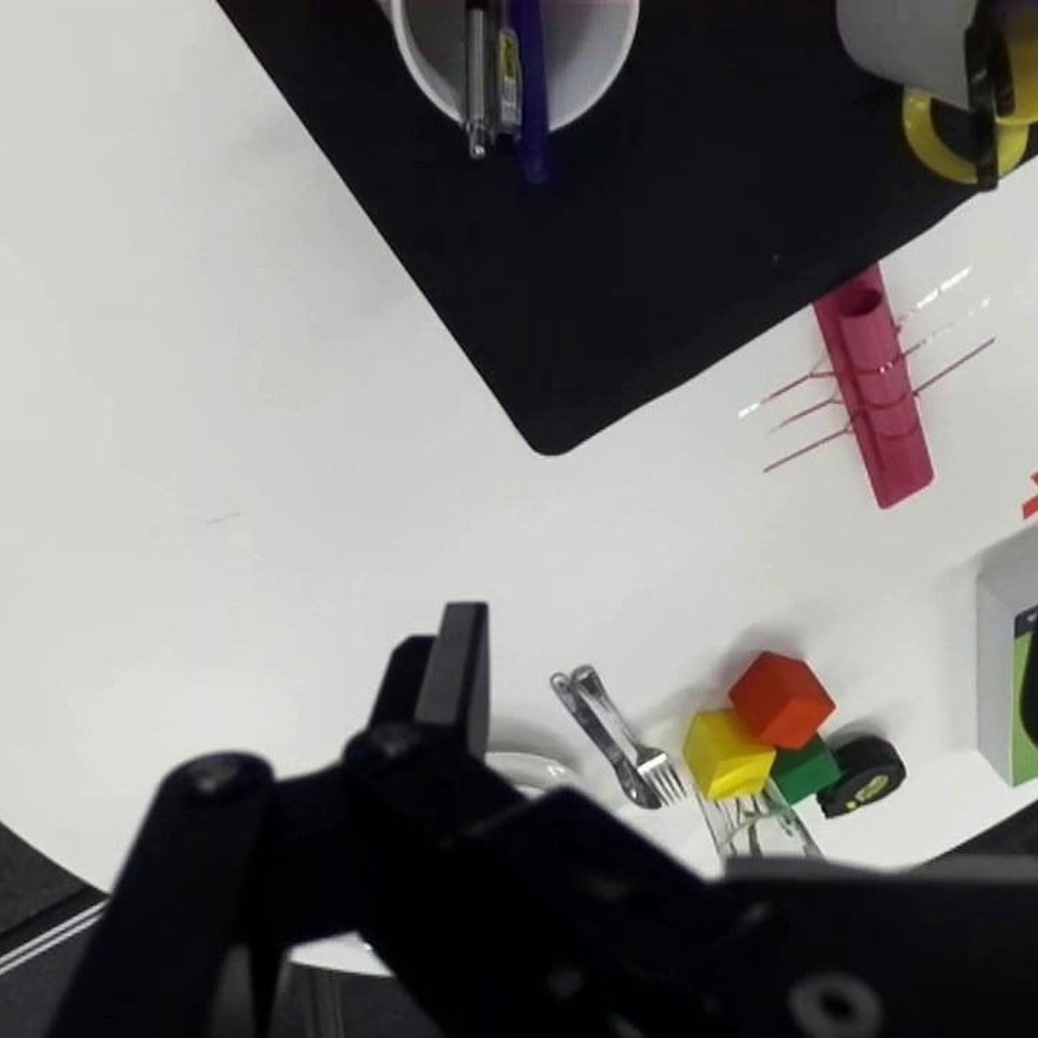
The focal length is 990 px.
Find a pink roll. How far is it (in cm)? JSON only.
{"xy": [880, 374], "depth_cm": 58.8}
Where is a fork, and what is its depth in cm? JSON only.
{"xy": [632, 737], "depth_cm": 77.0}
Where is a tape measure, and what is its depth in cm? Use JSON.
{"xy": [865, 774], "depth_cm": 85.0}
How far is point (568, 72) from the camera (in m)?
0.383
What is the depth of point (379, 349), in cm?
51.3
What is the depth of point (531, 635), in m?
0.673
